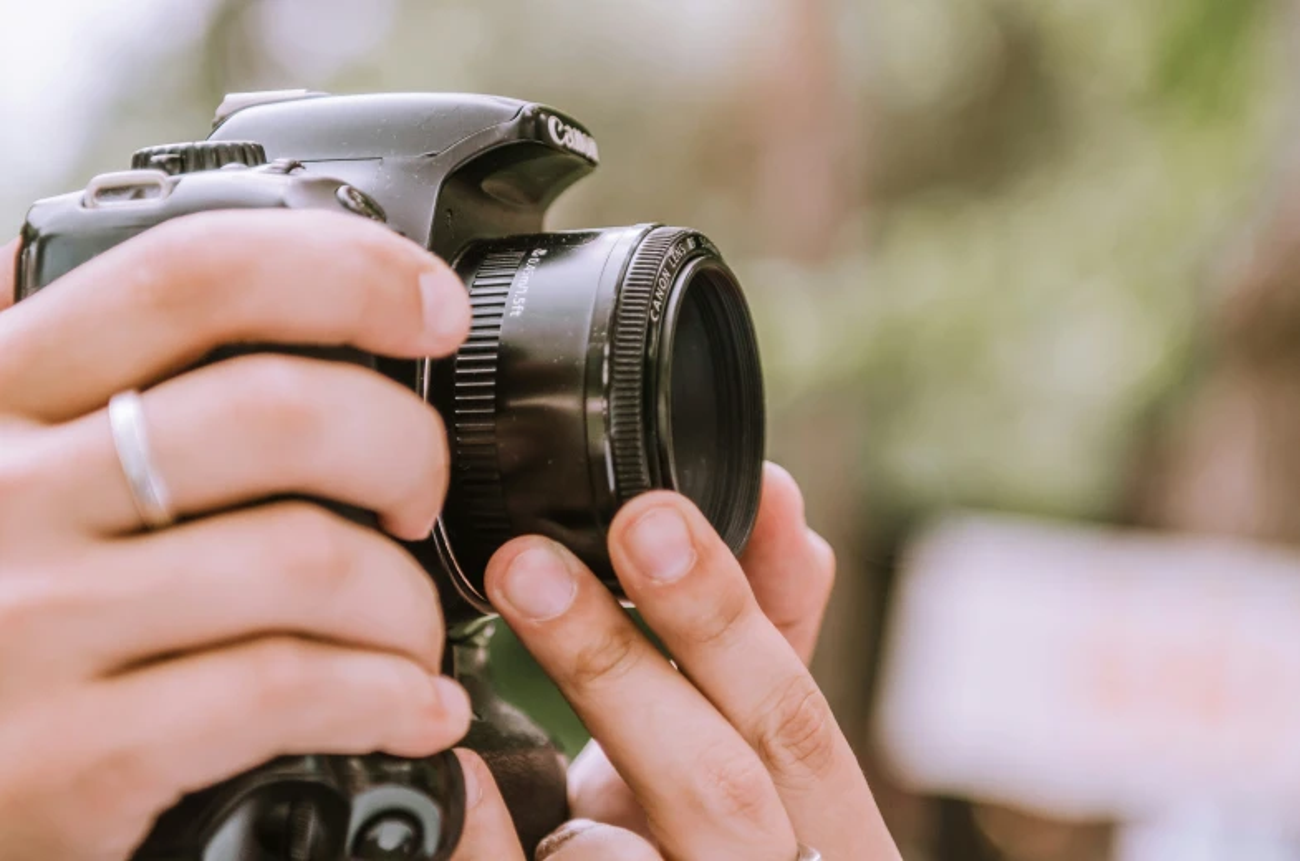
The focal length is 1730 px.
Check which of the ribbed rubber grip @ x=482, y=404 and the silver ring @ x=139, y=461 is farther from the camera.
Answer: I'd go with the ribbed rubber grip.
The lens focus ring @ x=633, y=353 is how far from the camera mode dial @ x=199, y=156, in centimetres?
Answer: Around 8.1 cm, point to point.
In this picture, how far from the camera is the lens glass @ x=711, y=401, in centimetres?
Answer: 34.7 cm or so.
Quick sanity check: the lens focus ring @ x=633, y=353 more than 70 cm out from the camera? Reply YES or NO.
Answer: NO
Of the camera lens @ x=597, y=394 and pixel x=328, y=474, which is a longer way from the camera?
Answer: It would be the camera lens @ x=597, y=394.
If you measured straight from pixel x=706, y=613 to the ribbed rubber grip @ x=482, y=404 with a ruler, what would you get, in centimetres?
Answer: They're about 5.4 cm apart.
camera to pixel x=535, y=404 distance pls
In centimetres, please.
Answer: About 30.2 cm from the camera.
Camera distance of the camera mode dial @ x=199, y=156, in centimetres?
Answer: About 29.3 cm from the camera.
